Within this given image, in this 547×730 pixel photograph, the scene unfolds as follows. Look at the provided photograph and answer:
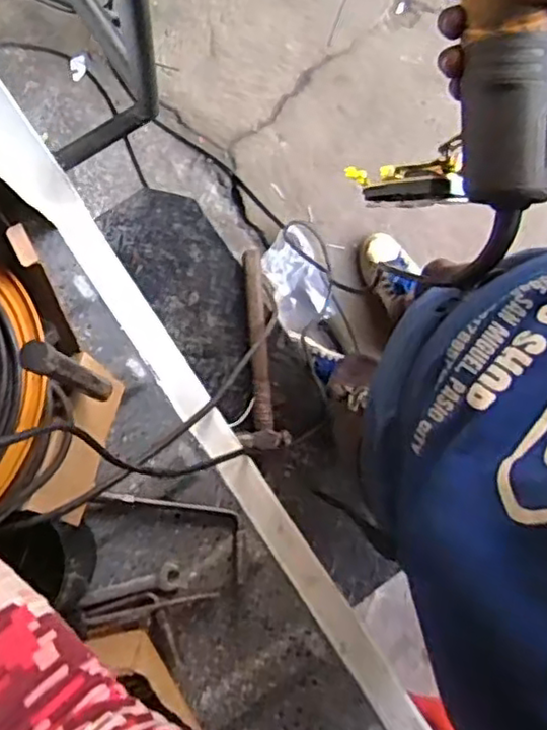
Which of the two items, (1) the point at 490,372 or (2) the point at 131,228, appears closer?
(1) the point at 490,372

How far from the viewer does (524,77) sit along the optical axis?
38.9 cm

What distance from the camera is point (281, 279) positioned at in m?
1.406

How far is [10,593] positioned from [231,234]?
115.8 cm

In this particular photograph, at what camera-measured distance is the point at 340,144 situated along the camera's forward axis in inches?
56.36

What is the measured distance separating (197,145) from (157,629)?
100.2cm

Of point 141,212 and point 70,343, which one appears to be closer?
point 70,343

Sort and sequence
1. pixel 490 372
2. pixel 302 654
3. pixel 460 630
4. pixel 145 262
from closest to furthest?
pixel 460 630 < pixel 490 372 < pixel 302 654 < pixel 145 262

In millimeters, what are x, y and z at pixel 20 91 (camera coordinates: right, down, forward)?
(-583, -627, 1347)

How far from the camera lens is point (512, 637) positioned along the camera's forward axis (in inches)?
10.44

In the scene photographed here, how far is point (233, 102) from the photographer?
1386mm

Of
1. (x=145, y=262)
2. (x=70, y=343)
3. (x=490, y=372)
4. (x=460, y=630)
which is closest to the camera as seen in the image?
(x=460, y=630)

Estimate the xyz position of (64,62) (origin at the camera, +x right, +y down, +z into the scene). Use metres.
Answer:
(-0.478, -0.690, 1.334)

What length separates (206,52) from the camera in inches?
54.44

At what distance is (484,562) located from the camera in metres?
0.300

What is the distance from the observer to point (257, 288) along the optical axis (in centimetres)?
100.5

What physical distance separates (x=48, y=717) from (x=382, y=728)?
22.69 inches

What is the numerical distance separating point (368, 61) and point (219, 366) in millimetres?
874

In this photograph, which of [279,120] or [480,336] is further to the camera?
[279,120]

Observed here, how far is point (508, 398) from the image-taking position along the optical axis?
355 millimetres

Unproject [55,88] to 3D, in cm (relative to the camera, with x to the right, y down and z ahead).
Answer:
(-49.9, -63.0, 134.3)

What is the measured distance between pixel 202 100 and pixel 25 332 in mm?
960
